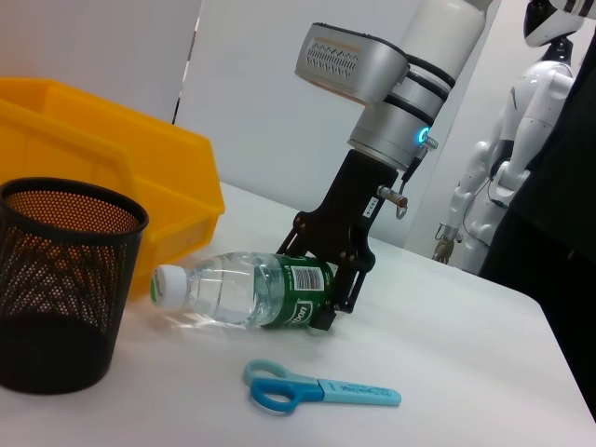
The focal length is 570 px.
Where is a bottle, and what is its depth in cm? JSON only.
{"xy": [245, 289], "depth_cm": 43.5}
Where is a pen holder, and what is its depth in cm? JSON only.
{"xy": [69, 233], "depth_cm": 29.4}
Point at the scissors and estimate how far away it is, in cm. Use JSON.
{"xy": [299, 388], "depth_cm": 39.6}
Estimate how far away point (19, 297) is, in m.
0.309
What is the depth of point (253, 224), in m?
0.734
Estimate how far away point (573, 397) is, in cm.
54.3
